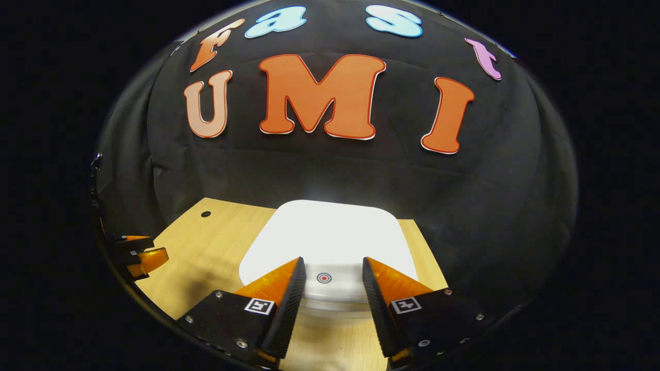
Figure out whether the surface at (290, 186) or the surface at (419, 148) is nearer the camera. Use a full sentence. Of the surface at (419, 148) and the surface at (290, 186), the shallower in depth is the surface at (419, 148).
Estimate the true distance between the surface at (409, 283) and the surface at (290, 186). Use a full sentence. Between the surface at (409, 283) and the surface at (290, 186), the distance is 53.0 centimeters.
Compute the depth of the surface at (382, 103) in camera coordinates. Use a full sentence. The surface at (382, 103) appears at a camera distance of 36.3 centimeters.
